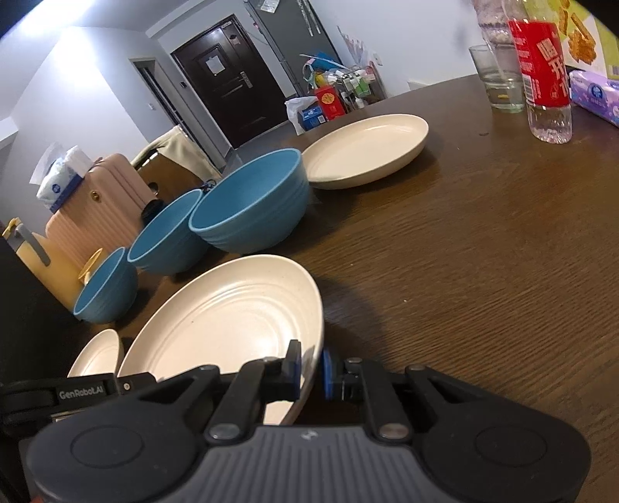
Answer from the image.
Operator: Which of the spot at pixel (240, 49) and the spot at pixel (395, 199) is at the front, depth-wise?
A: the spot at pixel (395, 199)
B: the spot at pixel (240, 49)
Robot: A: the spot at pixel (395, 199)
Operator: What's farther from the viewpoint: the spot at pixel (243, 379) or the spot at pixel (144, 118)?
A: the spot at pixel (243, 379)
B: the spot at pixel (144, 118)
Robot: B: the spot at pixel (144, 118)
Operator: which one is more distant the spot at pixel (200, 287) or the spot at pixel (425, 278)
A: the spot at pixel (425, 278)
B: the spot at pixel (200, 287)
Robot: B: the spot at pixel (200, 287)
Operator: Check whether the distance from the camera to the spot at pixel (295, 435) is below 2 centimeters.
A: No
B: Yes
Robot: A: No
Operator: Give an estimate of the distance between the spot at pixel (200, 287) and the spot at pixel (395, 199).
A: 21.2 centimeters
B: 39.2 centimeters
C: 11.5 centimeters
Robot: A: 21.2 centimeters
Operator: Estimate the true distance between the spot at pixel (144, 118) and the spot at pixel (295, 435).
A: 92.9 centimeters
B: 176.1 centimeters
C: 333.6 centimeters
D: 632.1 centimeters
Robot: C: 333.6 centimeters
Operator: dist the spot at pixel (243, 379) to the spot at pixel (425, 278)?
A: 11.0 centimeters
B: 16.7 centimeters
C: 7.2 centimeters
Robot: B: 16.7 centimeters
